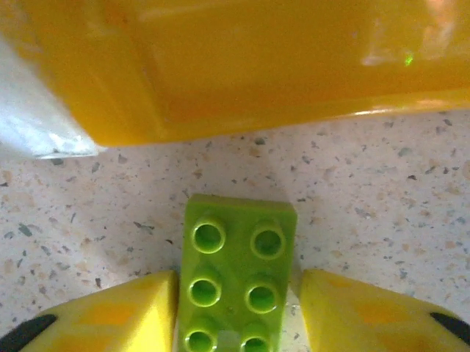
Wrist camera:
Question: Range to the lime green brick at pixel (x=239, y=264)? I need it in inches. Number only.
Answer: 3.1

Question: What is the two-direction offset between the gripper axis and the lime green brick at pixel (x=239, y=264)? I need it in inches.
Answer: left 0.0 and up 0.6

